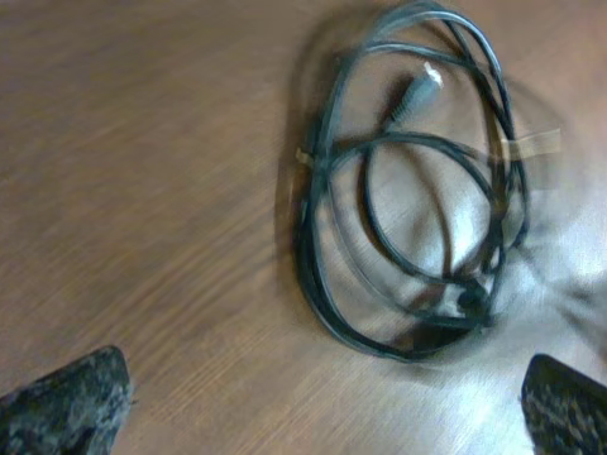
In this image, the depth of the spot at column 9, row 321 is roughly 0.180 m.
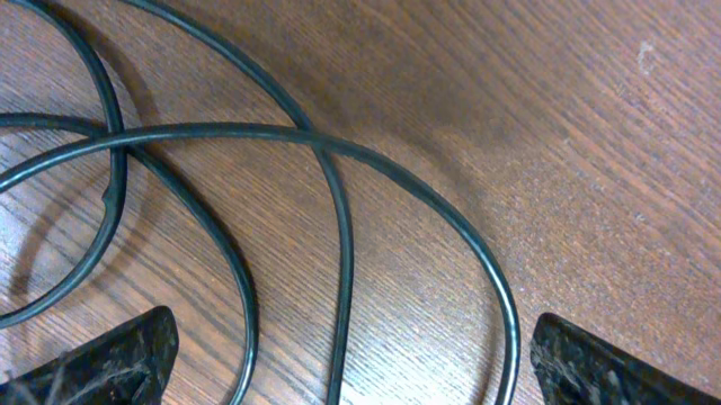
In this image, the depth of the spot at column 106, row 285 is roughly 0.157 m.
